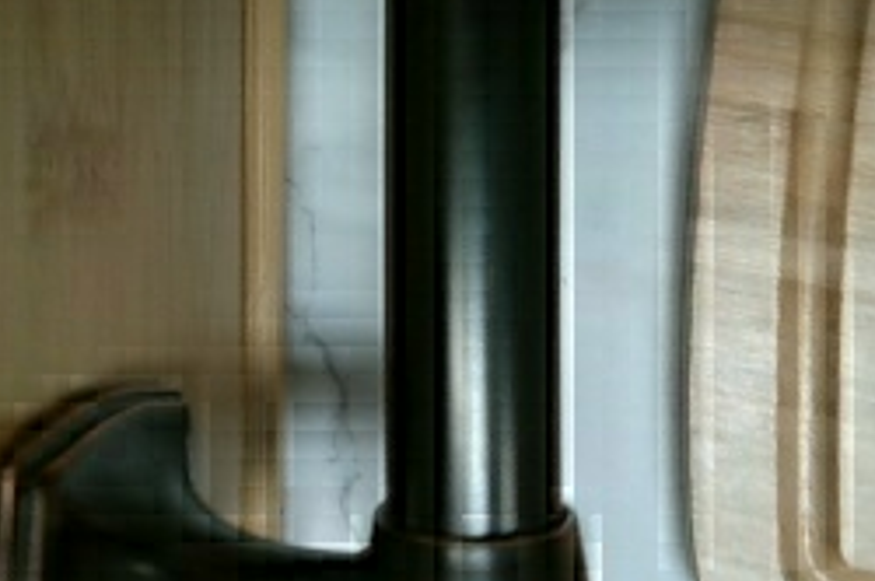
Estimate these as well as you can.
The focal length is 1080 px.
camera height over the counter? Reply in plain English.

It's 214 millimeters up.

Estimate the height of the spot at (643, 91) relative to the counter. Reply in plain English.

Its height is 0 millimeters.

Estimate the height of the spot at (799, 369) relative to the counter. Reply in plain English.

It's 17 millimeters up.

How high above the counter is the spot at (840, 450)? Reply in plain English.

Its height is 17 millimeters.

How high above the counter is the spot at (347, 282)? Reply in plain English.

It's 0 millimeters up.

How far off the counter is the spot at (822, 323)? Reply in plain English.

It's 17 millimeters up.

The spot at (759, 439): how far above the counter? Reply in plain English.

Its height is 17 millimeters.

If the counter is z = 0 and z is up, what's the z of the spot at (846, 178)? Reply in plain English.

It's 17 millimeters up.

